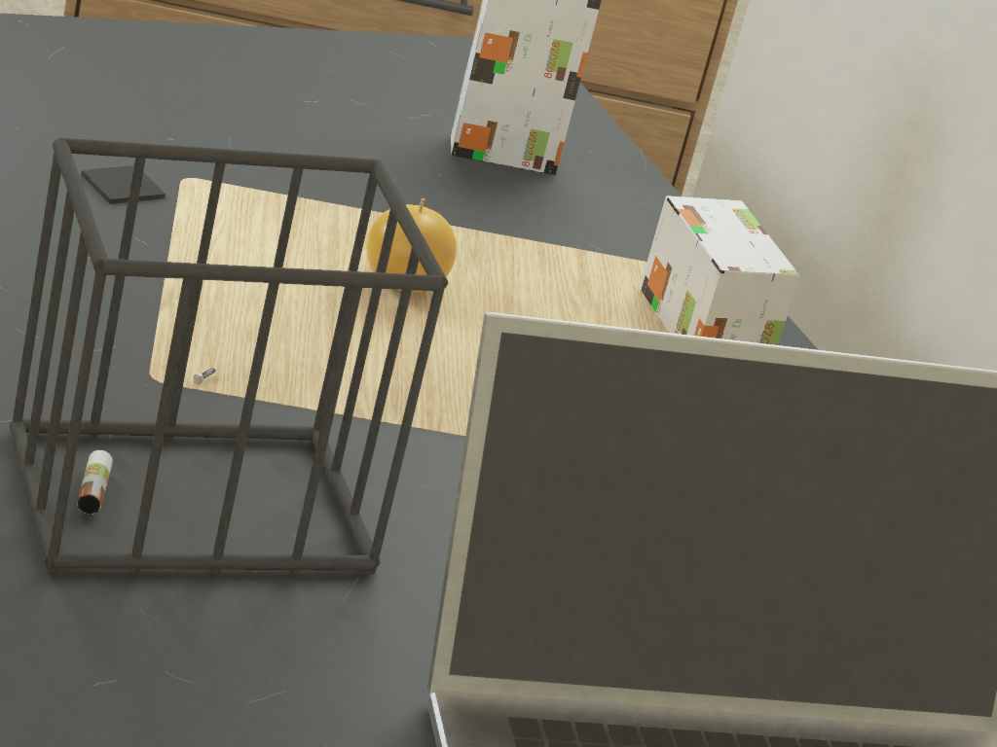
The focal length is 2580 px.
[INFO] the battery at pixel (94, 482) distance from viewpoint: 152 cm
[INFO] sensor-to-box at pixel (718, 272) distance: 180 cm
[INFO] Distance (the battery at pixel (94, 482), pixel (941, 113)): 89 cm
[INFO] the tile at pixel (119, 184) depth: 188 cm
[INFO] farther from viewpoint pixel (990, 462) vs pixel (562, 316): Pixel (562, 316)
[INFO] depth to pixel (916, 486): 146 cm
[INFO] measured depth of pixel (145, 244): 181 cm
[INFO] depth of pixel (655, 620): 144 cm
